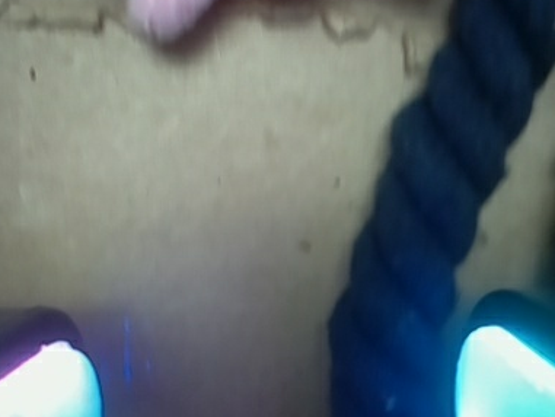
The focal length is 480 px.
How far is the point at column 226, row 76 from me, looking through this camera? 8 centimeters
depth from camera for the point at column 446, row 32 8 centimeters
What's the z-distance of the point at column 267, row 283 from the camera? 8 centimeters
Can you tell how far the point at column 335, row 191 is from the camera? 8 centimeters
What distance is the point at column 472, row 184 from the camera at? 7 centimeters
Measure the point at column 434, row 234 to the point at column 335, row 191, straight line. 2 centimeters
